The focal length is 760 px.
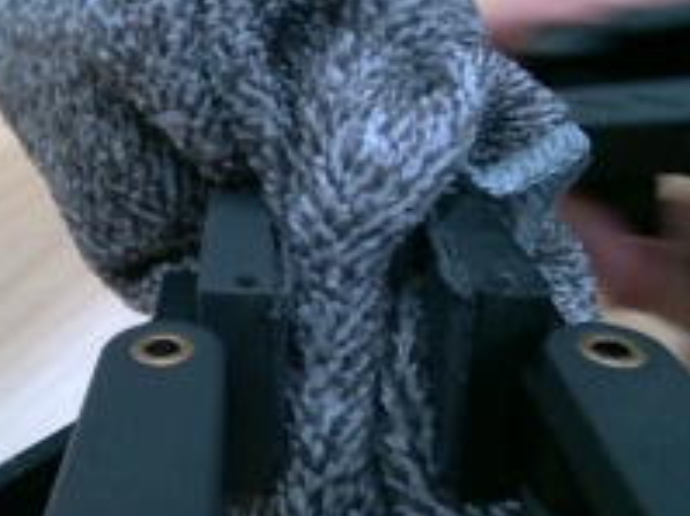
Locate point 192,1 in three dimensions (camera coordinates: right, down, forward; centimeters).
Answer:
(-1.9, -3.2, 9.0)

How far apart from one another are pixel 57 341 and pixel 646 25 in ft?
0.600

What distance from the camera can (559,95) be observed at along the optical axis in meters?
0.158

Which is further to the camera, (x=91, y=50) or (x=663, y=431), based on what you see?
(x=91, y=50)

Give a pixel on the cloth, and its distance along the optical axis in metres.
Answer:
[292, 81], 0.093 metres

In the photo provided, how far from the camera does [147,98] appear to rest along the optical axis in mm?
93

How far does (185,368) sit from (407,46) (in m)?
0.048

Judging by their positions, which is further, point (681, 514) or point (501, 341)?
point (501, 341)

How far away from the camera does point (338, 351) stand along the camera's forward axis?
88mm

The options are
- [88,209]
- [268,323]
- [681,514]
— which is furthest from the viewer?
[88,209]

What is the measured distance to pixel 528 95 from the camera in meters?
0.109

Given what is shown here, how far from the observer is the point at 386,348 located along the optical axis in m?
0.092

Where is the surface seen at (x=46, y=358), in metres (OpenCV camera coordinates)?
(-0.092, 0.031, 0.226)

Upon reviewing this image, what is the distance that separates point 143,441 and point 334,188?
0.039 m

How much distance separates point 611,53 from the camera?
0.525 ft

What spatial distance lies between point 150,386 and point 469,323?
3.4 centimetres

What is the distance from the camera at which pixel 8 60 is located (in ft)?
0.341

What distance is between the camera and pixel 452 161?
0.093 metres
